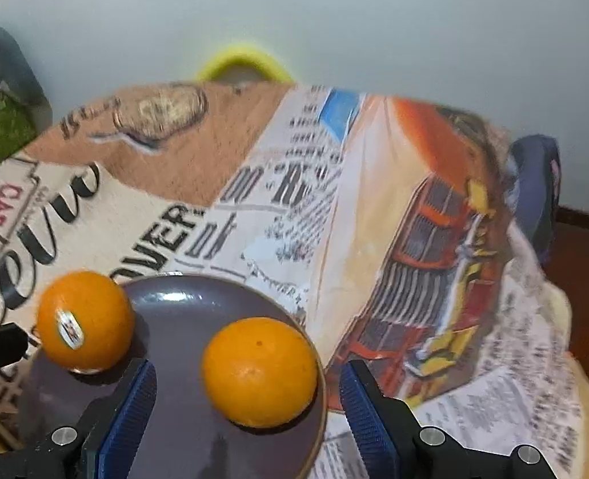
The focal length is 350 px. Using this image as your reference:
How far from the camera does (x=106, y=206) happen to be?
13.20 inches

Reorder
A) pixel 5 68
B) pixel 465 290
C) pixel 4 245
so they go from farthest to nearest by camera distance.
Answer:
pixel 5 68 > pixel 4 245 > pixel 465 290

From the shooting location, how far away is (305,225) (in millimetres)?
313

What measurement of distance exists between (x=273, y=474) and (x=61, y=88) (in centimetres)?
158.6

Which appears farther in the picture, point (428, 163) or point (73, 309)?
point (428, 163)

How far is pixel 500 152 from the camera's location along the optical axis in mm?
457

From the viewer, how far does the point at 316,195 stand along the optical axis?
0.336 metres

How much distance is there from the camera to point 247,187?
1.176 ft

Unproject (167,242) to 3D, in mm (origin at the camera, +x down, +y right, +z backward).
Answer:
(2, -114, -304)

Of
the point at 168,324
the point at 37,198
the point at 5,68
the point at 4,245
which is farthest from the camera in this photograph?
the point at 5,68

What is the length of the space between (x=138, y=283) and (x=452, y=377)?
0.773 ft

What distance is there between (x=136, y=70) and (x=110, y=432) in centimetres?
137.7

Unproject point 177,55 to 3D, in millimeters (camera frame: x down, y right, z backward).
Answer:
(-670, -387, -1093)

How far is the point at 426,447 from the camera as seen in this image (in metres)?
0.068

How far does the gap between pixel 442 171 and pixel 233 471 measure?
0.331 m

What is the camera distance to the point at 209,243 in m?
0.307

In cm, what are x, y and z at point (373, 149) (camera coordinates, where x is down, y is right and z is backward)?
(-9.9, 8.8, -37.1)

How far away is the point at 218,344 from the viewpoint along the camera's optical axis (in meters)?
0.185

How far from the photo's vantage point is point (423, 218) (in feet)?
1.000

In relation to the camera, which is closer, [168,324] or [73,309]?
[73,309]

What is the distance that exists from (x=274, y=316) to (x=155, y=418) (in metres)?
0.104

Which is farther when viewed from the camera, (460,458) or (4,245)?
(4,245)

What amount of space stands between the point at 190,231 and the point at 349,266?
0.489 feet
